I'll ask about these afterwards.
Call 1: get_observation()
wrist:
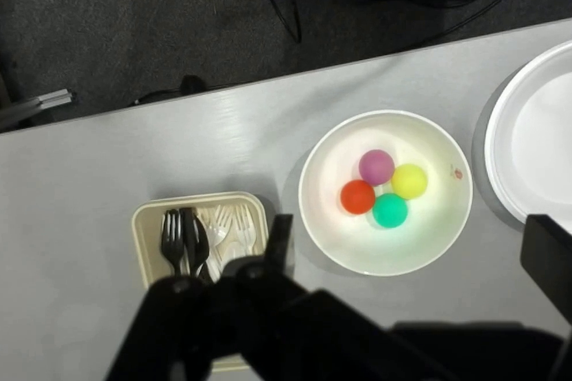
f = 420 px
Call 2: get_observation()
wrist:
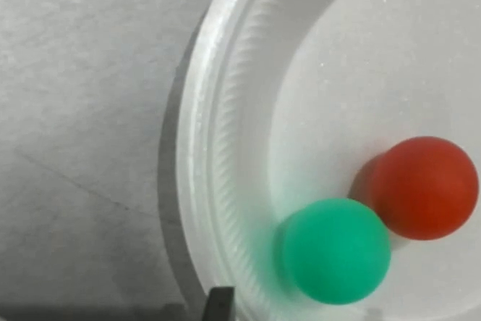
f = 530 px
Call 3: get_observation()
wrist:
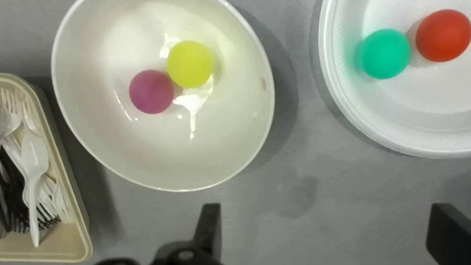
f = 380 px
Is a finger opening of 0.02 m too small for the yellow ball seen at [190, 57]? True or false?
True
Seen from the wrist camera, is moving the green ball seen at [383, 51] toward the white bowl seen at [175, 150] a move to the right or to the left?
left
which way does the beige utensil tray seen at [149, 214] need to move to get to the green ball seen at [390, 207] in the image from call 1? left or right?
right
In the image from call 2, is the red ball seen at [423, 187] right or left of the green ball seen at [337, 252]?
right
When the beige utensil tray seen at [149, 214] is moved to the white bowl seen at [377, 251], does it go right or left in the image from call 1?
right
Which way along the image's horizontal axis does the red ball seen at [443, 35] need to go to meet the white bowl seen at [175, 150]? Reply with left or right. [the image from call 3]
left
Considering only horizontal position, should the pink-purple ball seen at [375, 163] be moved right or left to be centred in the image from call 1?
left
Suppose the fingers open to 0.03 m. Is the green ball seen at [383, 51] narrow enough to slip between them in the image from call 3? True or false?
False
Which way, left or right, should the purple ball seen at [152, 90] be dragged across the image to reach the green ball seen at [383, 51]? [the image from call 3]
right
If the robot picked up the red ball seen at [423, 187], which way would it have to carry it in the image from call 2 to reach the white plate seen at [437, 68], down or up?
up
